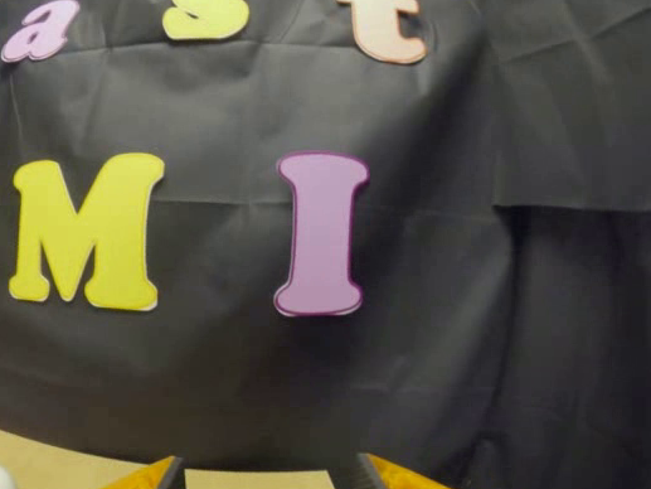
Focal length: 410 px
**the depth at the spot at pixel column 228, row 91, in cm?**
The spot at pixel column 228, row 91 sits about 73.2 cm away.

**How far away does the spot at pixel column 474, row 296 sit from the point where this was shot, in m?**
The depth is 0.807 m.

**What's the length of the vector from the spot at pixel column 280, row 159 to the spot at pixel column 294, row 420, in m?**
Approximately 0.555 m.

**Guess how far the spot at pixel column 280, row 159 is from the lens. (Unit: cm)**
About 73.6 cm.

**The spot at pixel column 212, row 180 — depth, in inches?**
Around 28.0 in.

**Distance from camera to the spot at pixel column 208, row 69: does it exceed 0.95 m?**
No

